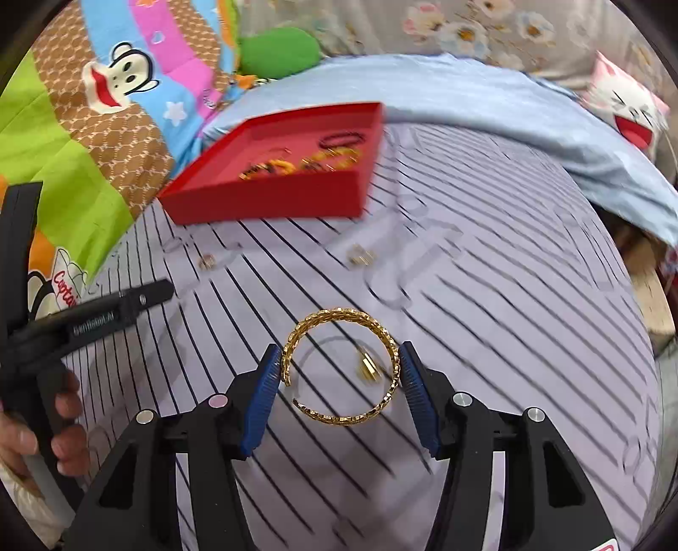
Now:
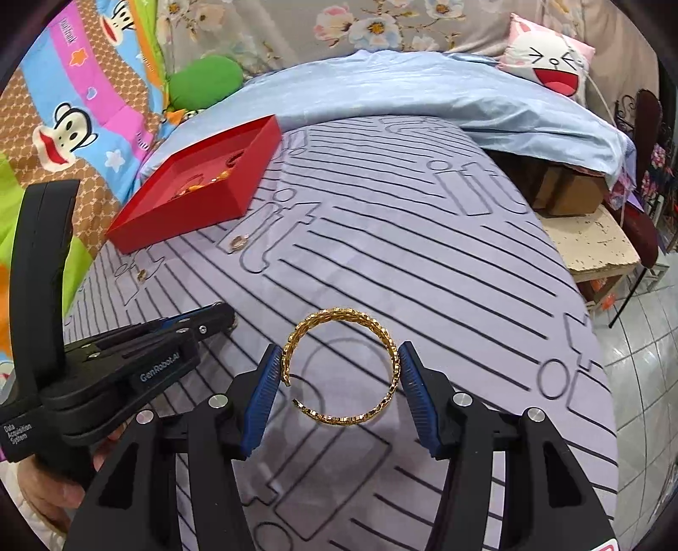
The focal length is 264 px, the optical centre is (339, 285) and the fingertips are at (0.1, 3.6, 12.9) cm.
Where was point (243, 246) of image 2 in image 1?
[365, 260]
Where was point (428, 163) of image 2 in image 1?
[554, 207]
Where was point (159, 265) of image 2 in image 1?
[234, 255]
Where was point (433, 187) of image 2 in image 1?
[558, 236]
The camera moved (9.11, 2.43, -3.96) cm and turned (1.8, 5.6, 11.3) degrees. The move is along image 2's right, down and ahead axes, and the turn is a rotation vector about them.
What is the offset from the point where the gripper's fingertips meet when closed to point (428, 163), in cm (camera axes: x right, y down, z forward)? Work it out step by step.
Match in image 1: (554, 207)
Lens distortion: too large to triangulate
Depth ≈ 26.7 cm
Right of the camera ≈ 10.1 cm
Down from the camera ≈ -14.0 cm
Offset = (right, down, depth) - fingertips = (10.1, -14.0, 26.7) - (0.1, 3.6, 12.9) = (10.0, -17.6, 13.8) cm
Between the fingers? no
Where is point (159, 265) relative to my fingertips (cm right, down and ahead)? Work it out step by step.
Match in image 1: (234, 255)
Lens distortion: too large to triangulate
Depth ≈ 25.8 cm
Right of the camera ≈ -21.4 cm
Down from the camera ≈ -2.4 cm
Offset = (right, down, depth) - fingertips = (-21.4, -2.4, 25.8) - (0.1, 3.6, 12.9) = (-21.5, -6.0, 12.9) cm
Between the fingers? no
